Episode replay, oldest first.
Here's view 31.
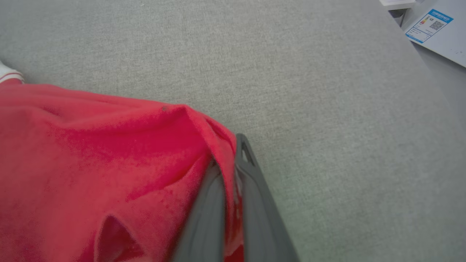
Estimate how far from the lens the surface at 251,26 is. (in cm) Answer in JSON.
{"result_cm": 18.5}

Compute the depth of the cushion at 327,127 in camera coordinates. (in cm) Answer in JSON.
{"result_cm": 15.0}

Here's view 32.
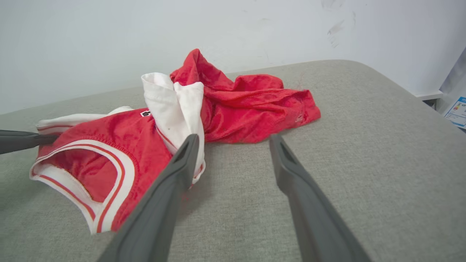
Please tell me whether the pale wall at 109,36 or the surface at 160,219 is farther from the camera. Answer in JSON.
{"result": "pale wall at 109,36"}

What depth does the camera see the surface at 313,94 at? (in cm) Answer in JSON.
{"result_cm": 30.2}

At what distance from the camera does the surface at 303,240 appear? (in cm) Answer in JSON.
{"result_cm": 6.5}

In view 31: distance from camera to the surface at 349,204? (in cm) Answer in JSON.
{"result_cm": 13.1}

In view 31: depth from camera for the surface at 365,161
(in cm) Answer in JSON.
{"result_cm": 14.1}

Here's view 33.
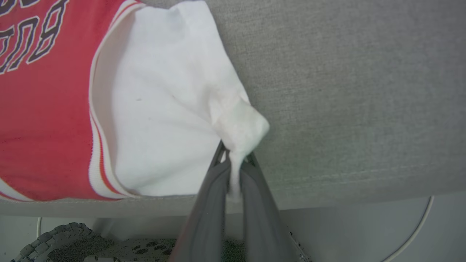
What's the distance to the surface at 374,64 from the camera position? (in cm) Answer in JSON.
{"result_cm": 11.6}

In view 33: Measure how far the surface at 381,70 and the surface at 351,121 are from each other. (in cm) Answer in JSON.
{"result_cm": 3.9}

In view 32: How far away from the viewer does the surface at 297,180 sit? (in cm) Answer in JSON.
{"result_cm": 7.8}

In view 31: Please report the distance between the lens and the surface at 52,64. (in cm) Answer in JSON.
{"result_cm": 16.7}

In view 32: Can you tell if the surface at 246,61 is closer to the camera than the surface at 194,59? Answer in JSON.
{"result": false}

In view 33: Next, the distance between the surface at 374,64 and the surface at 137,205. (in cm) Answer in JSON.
{"result_cm": 20.4}

